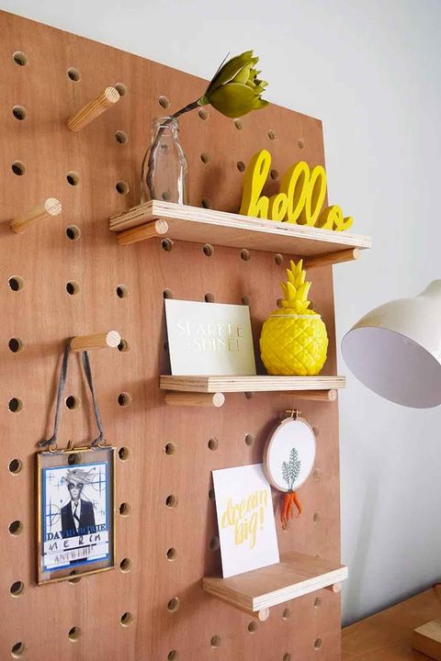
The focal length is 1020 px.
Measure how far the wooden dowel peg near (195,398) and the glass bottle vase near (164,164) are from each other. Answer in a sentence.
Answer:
A string stretched from the wooden dowel peg near (195,398) to the glass bottle vase near (164,164) would measure 0.38 m.
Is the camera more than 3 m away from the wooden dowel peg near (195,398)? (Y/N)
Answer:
N
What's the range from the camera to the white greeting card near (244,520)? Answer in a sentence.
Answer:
The white greeting card near (244,520) sits 1.79 m from the camera.
